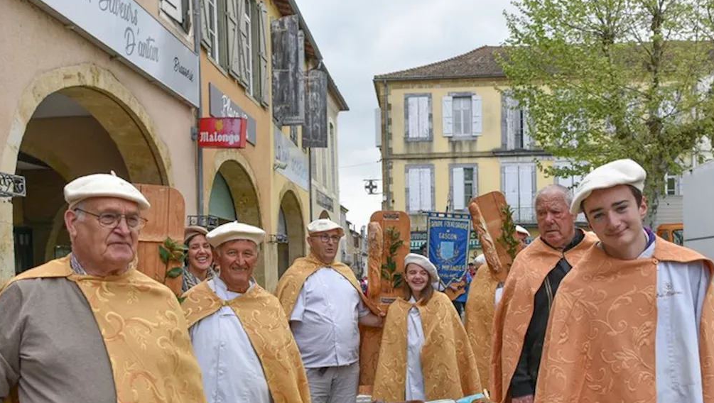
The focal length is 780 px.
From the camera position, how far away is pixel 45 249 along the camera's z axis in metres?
12.4

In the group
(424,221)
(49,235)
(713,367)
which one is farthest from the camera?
(424,221)

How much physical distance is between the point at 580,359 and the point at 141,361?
63.0 inches

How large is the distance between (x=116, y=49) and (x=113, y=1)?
541mm

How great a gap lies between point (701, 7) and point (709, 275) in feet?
50.8

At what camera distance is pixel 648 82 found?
17.0 meters

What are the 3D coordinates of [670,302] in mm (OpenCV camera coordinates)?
(1098, 355, 2748)

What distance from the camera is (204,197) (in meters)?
12.3

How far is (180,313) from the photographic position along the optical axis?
287 cm

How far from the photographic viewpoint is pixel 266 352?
4.03 m

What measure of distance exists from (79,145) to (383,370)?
7502 millimetres

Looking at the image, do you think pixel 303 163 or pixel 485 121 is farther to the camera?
pixel 485 121

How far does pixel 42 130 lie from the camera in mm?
11271

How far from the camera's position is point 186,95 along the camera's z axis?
11.6m

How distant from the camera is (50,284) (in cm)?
255

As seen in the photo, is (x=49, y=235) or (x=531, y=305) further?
(x=49, y=235)

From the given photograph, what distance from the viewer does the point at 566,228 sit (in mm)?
4335

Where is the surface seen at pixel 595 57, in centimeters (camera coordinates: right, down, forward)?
(505, -304, 1665)

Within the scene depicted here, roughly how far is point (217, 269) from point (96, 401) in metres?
1.91

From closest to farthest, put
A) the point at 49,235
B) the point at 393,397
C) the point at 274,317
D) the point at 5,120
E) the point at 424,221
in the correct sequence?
the point at 274,317, the point at 393,397, the point at 5,120, the point at 49,235, the point at 424,221

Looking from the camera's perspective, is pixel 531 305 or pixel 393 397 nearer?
pixel 531 305

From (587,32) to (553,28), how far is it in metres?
0.72

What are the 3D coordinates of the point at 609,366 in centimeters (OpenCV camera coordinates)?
(91, 60, 283)
